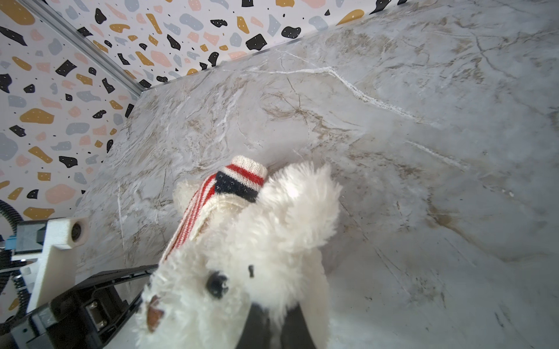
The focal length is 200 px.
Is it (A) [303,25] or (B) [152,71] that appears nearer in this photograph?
(A) [303,25]

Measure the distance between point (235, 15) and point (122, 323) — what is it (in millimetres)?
583

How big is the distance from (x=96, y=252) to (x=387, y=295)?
0.561 metres

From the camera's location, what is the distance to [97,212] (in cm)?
50.1

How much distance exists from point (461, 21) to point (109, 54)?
92.1 cm

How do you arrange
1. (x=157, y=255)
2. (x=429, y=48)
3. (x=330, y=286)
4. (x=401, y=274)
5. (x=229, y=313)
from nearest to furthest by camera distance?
(x=229, y=313) < (x=401, y=274) < (x=330, y=286) < (x=429, y=48) < (x=157, y=255)

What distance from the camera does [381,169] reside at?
256 millimetres

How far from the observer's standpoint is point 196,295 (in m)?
0.093

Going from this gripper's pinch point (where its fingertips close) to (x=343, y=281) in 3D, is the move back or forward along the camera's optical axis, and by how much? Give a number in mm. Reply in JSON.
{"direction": "forward", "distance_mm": 127}

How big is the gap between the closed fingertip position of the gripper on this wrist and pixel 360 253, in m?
0.169

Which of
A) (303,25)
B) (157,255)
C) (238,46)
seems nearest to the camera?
(157,255)

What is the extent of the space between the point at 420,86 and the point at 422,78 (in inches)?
0.54

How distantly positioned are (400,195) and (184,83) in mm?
641

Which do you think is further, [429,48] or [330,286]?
[429,48]

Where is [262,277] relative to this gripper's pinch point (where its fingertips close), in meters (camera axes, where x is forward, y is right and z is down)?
(-0.018, -0.004, -0.012)

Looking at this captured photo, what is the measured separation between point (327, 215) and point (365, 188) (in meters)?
0.190

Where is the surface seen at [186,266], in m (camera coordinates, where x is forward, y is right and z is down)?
(0.102, -0.046, 0.046)

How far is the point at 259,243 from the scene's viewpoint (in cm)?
8.6

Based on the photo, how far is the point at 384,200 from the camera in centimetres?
23.9

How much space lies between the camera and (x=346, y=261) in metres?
0.228

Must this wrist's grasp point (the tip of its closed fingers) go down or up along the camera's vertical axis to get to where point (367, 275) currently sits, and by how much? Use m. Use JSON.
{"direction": "down", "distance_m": 0.055}

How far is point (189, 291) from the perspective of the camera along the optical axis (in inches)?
3.73

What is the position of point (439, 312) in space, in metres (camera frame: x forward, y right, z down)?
(0.181, 0.151, 0.121)

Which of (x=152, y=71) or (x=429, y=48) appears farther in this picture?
(x=152, y=71)

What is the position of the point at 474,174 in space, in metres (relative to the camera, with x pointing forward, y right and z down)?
(0.213, 0.217, 0.002)

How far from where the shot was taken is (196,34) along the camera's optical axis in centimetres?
53.9

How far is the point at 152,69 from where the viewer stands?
673 mm
